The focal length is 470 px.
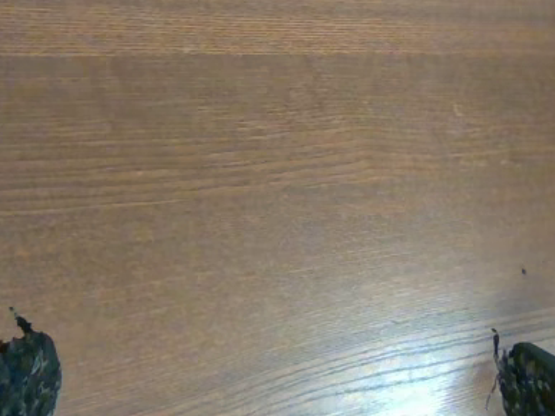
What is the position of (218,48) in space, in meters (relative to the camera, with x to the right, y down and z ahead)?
(-0.043, -0.119, 0.346)

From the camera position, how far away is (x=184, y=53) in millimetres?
337

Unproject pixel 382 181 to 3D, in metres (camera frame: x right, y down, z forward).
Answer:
(0.086, -0.022, 0.377)

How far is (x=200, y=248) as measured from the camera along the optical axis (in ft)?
1.07

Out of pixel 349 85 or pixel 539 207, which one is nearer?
pixel 349 85

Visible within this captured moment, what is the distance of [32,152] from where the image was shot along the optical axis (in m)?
0.30

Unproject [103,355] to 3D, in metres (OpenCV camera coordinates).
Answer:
(-0.111, 0.094, 0.302)

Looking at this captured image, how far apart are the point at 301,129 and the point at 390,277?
137 millimetres

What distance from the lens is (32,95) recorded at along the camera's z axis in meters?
0.30

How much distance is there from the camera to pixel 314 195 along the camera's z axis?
1.174 ft

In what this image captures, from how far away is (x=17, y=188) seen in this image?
0.970 ft

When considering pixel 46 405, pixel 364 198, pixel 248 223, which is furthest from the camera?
pixel 364 198

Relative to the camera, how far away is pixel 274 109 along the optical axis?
355 mm

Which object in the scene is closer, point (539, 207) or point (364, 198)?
point (364, 198)

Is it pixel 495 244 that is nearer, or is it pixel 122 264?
pixel 122 264

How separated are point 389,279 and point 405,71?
0.582ft

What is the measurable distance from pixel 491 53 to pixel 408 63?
0.314 ft

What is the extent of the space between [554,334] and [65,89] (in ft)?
1.49

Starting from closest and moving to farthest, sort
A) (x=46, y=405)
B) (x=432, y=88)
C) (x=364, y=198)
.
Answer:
(x=46, y=405) → (x=364, y=198) → (x=432, y=88)

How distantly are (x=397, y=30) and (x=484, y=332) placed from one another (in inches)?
10.62

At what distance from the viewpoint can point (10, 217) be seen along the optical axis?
0.962 ft

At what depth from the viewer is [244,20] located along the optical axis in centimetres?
35.4

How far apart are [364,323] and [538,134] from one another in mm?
255
